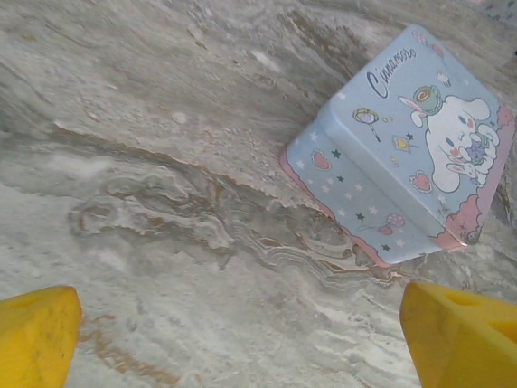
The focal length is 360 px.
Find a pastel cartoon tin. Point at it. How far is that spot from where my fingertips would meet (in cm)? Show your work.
Where the fingertips would meet: at (238, 305), depth ~ 9.3 cm
Pastel cartoon tin: at (401, 157), depth ~ 22.9 cm
Ahead = object depth - fingertip depth = 22.9 - 9.3 = 13.6 cm
Right of the fingertips ~ 10.7 cm
Down from the fingertips ~ -4.4 cm
Distance = sqrt(ahead**2 + right**2 + down**2) = sqrt(13.6**2 + 10.7**2 + (-4.4)**2) = 17.9 cm
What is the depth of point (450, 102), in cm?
28.0
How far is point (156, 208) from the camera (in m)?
0.232
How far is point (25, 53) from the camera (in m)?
0.246
